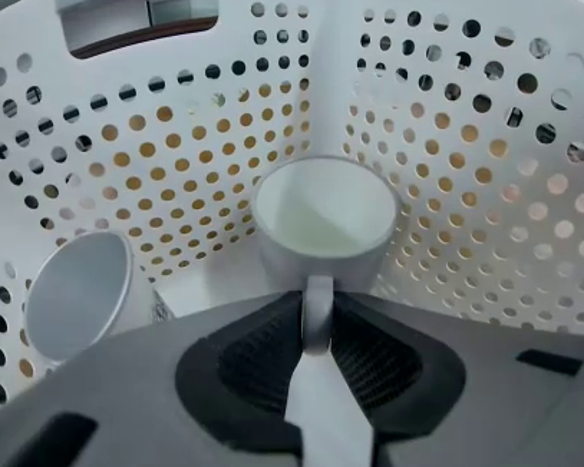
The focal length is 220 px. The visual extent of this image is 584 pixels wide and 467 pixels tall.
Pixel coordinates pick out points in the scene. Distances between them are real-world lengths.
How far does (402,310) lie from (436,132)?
0.09 m

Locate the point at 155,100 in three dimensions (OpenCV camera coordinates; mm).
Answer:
(-71, -63, 88)

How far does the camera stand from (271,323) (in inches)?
3.31

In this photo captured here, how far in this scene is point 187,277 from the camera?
6.94 inches

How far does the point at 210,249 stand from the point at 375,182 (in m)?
0.14

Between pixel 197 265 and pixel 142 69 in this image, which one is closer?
pixel 142 69

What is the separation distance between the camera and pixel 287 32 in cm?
9.4

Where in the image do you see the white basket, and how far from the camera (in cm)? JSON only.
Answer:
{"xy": [501, 179], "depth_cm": 7.4}

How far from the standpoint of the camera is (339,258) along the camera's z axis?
0.10 meters

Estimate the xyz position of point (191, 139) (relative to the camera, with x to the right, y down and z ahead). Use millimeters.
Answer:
(-59, -52, 112)

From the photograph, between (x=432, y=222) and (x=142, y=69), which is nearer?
(x=142, y=69)

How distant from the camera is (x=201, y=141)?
0.379 ft

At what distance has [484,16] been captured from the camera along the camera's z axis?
0.134ft

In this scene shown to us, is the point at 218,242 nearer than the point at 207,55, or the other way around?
the point at 207,55

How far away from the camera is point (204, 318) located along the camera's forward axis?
0.265 feet

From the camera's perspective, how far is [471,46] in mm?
54

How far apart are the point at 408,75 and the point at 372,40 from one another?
0.03 m

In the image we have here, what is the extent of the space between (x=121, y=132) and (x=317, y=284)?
126 mm
